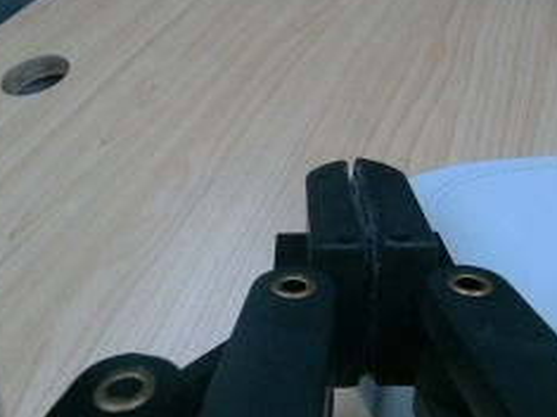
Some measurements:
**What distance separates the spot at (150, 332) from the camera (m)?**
About 0.240 meters.

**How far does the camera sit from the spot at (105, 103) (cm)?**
Looks like 35.9 centimeters.

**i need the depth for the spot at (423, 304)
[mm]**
Somewhere near 76 millimeters.

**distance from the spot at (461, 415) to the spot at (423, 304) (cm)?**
It comes to 1.6 centimeters.

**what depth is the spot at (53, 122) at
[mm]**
354 millimeters.

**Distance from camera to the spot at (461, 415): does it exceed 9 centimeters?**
No

